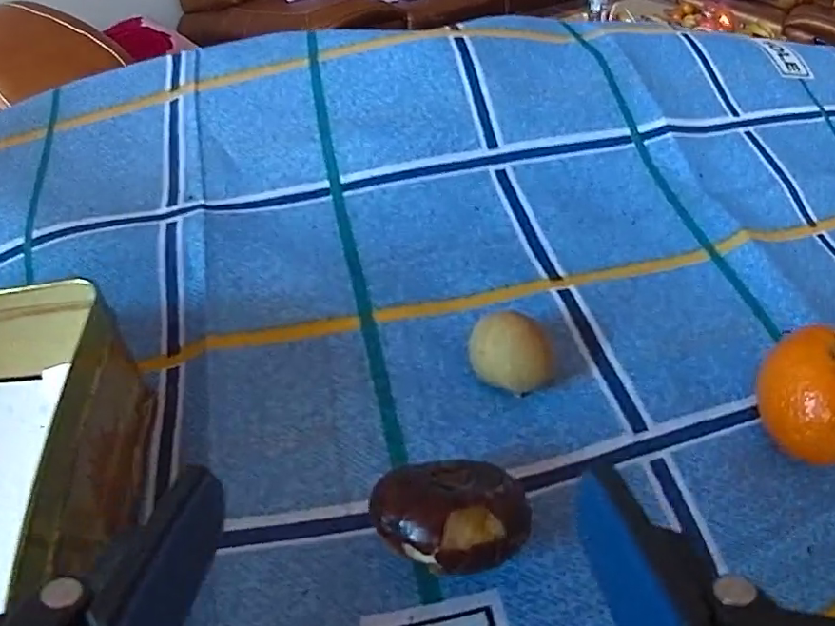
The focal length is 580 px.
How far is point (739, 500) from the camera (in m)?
0.152
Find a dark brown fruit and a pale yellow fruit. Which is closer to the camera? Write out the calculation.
Dark brown fruit: at (451, 516), depth ≈ 13.0 cm
Pale yellow fruit: at (511, 349), depth ≈ 18.2 cm
Compare the depths: 13.0 < 18.2
Closer to the camera: dark brown fruit
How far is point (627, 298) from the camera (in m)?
0.219
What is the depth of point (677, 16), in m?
1.567
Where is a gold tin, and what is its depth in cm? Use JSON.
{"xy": [87, 397], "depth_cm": 14.6}
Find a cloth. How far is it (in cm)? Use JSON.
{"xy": [511, 206], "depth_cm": 25.8}
